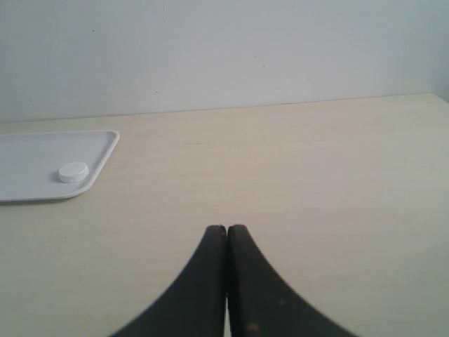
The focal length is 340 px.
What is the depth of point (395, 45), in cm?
65.5
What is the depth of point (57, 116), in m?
0.712
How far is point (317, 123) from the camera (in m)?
0.634
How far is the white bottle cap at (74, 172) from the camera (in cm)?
48.1
